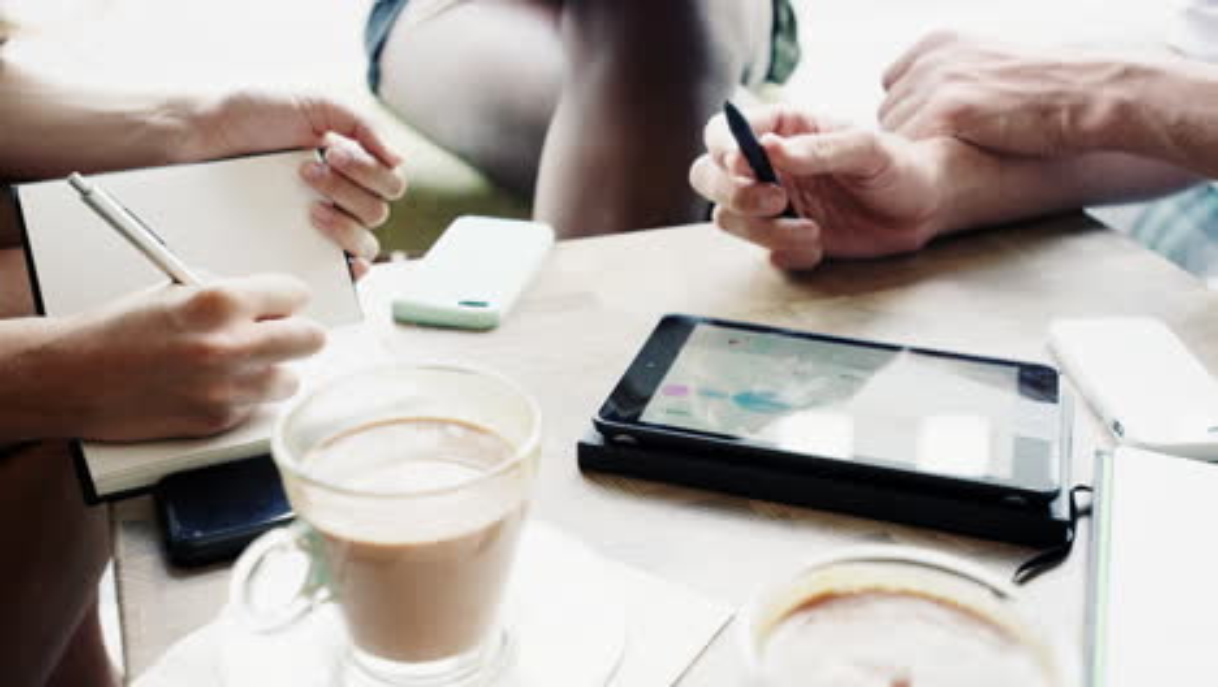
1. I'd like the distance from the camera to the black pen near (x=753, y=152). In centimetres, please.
It's roughly 101.5 centimetres from the lens.
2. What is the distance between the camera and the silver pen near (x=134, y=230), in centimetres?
Maybe 82.0 centimetres.
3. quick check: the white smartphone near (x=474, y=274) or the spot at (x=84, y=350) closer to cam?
It looks like the spot at (x=84, y=350) is nearer.
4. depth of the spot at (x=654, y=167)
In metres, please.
I'd estimate 1.246 metres.
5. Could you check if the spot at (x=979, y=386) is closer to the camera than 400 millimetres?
No
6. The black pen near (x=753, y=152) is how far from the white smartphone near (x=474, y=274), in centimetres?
Close to 17.2 centimetres.
